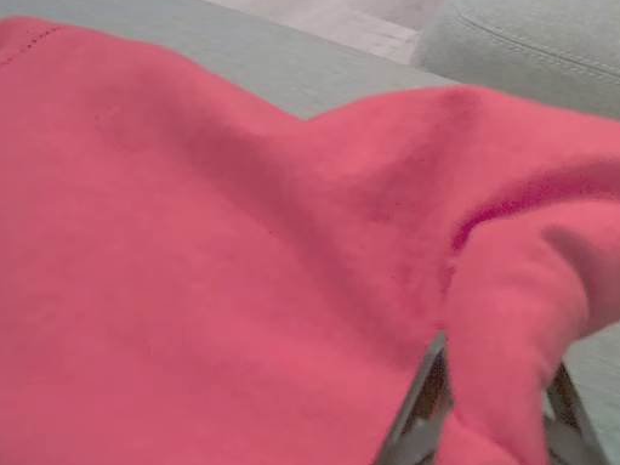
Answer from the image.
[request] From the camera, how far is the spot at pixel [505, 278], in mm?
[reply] 77 millimetres or so.
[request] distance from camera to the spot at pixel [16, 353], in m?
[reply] Estimated at 0.126 metres.
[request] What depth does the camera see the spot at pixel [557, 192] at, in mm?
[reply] Roughly 87 millimetres from the viewpoint.
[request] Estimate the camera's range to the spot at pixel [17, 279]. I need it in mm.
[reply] Maybe 137 millimetres.
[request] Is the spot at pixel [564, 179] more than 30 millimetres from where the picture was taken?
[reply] yes
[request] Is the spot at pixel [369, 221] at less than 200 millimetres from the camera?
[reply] yes
